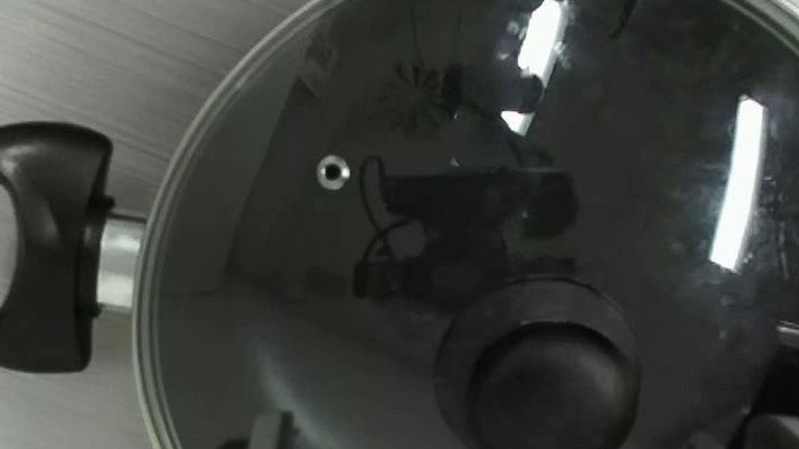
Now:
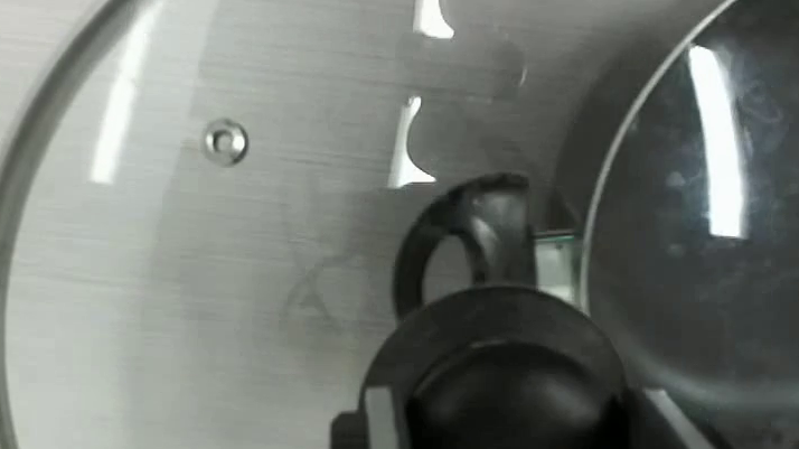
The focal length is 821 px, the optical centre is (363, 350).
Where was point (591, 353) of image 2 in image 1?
moved
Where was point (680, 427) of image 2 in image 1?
on the gripper
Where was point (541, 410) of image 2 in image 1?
moved
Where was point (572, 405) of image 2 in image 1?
moved
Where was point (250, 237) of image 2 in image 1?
out of view
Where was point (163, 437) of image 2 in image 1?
out of view
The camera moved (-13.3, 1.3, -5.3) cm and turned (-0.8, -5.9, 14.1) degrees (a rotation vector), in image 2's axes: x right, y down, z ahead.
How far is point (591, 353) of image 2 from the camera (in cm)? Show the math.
Same point in image 1: it moved, so can't triangulate
Depth ≈ 16.6 cm
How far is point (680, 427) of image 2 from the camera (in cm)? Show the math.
Same point in image 1: it moves with the camera, so can't triangulate
Depth ≈ 14.8 cm
